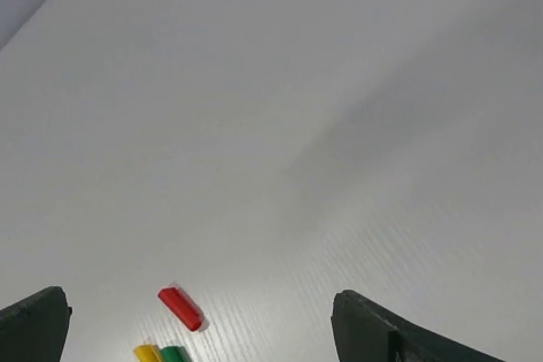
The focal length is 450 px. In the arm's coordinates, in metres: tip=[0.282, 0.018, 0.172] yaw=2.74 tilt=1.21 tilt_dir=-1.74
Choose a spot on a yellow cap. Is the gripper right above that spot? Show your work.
Yellow cap: at (147, 353)
Where the gripper would land: (345, 328)
Offset right in the image ≈ -0.149 m
Offset up in the image ≈ -0.014 m
Image right, in the arm's axes = (cos(yaw), sin(yaw)) = (cos(2.74), sin(2.74)) = (-0.920, 0.391)
Image up, in the arm's axes = (-sin(yaw), cos(yaw)) = (-0.391, -0.920)
Move = offset right · image right + offset up · image up = -0.149 · (-0.920, 0.391) + (-0.014) · (-0.391, -0.920) = (0.143, -0.045) m
Goal = tip + move = (0.282, 0.018) + (0.143, -0.045) = (0.425, -0.027) m
Length of the move = √(0.143² + (-0.045)²) = 0.150 m
Lined up (within 0.02 m)? 0.150 ≥ 0.02, so no
